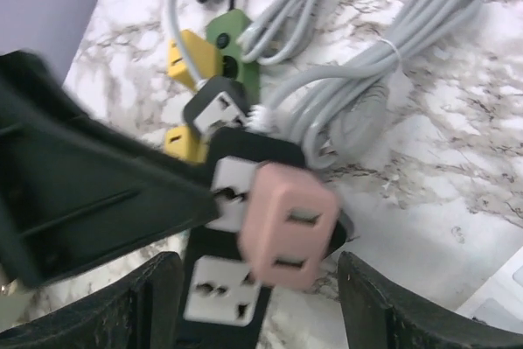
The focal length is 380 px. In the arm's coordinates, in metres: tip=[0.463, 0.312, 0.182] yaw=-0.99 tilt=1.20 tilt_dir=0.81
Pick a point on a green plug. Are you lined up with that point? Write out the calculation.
Green plug: at (226, 26)
Where the gripper would land if it went straight down: (258, 260)
Offset right in the picture ≈ -0.110 m
Offset up in the picture ≈ 0.246 m
Picture right, in the arm's axes = (cos(yaw), sin(yaw)) = (cos(-0.99), sin(-0.99)) = (0.549, -0.836)
Picture up, in the arm's axes = (-sin(yaw), cos(yaw)) = (0.836, 0.549)
Move = offset right * picture right + offset up * picture up = -0.110 * (0.549, -0.836) + 0.246 * (0.836, 0.549) = (0.145, 0.227) m
Goal = tip + move = (0.463, 0.312) + (0.145, 0.227) = (0.608, 0.539) m
Distance to move = sqrt(0.145^2 + 0.227^2) = 0.269 m
Lined up (within 0.02 m)? 0.269 >= 0.02, so no
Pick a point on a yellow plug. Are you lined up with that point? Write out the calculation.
Yellow plug: at (205, 56)
Where the gripper would land if it went straight down: (258, 260)
Offset right in the picture ≈ -0.112 m
Offset up in the picture ≈ 0.197 m
Picture right, in the arm's axes = (cos(yaw), sin(yaw)) = (cos(-0.99), sin(-0.99)) = (0.549, -0.836)
Picture up, in the arm's axes = (-sin(yaw), cos(yaw)) = (0.836, 0.549)
Move = offset right * picture right + offset up * picture up = -0.112 * (0.549, -0.836) + 0.197 * (0.836, 0.549) = (0.103, 0.202) m
Goal = tip + move = (0.463, 0.312) + (0.103, 0.202) = (0.566, 0.514) m
Distance to move = sqrt(0.103^2 + 0.202^2) = 0.227 m
Lined up (within 0.02 m)? 0.227 >= 0.02, so no
